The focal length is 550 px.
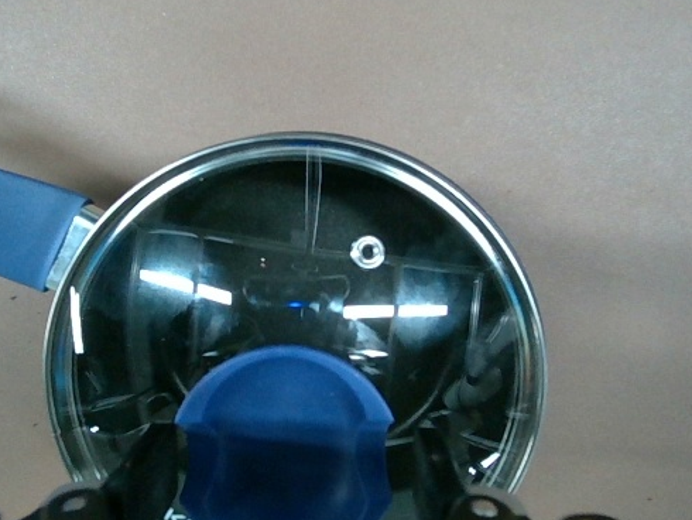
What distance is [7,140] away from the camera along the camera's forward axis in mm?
252

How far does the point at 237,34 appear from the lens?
9.77 inches

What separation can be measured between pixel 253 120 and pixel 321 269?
0.105 meters

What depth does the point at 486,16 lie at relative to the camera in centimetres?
25.0

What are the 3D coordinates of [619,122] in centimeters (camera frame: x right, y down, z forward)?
(12.8, -6.5, 25.9)

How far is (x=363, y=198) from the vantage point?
0.178 meters

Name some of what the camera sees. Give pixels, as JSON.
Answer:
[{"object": "glass lid", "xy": [297, 270]}]

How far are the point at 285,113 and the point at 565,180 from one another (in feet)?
0.446

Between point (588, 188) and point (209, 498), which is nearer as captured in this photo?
point (209, 498)

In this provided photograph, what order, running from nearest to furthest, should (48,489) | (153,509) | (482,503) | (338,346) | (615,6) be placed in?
(482,503) < (153,509) < (338,346) < (615,6) < (48,489)

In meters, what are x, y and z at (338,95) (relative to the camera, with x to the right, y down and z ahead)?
(-0.004, -0.076, 0.253)

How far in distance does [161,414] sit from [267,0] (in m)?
0.184

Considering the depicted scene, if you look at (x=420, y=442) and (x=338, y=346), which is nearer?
(x=420, y=442)

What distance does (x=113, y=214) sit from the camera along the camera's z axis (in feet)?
0.569

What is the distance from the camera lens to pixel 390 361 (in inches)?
7.37

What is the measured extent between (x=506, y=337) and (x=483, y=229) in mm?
36

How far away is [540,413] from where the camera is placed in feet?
0.592

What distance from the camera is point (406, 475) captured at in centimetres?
15.1
